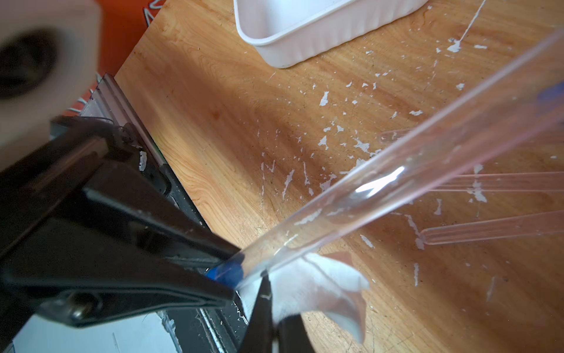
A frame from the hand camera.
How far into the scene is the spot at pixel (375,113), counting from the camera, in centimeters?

22.9

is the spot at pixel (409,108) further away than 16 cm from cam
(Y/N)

Y

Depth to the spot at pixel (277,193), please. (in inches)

10.1

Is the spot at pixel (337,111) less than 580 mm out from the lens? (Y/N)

Y

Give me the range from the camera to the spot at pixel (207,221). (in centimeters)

29.0

